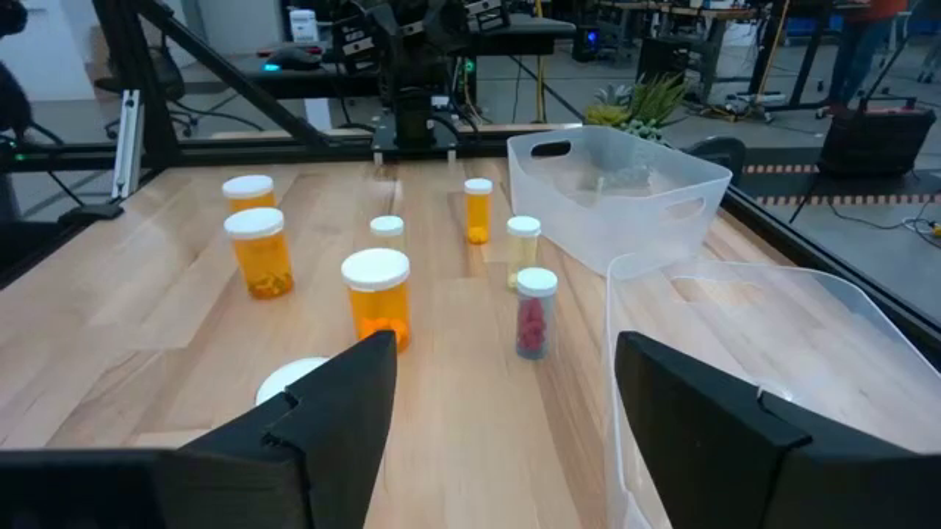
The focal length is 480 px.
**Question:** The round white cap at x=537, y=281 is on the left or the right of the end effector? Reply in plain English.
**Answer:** The round white cap at x=537, y=281 is positioned to the gripper's right.

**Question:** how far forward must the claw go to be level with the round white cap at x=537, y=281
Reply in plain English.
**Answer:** Only counting the approach direction, the round white cap at x=537, y=281 is forward of the fingertip plane by 8 in.

